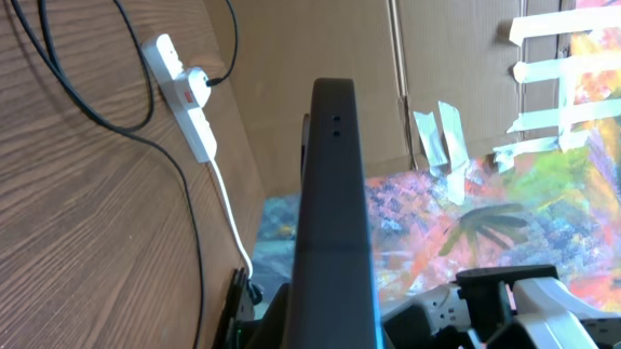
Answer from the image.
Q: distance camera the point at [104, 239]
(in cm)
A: 33.0 cm
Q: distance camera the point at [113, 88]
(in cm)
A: 39.6 cm
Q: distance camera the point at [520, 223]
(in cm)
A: 111.1 cm
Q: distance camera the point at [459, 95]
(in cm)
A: 93.3 cm
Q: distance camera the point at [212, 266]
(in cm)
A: 56.0 cm
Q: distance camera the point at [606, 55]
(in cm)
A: 90.2 cm
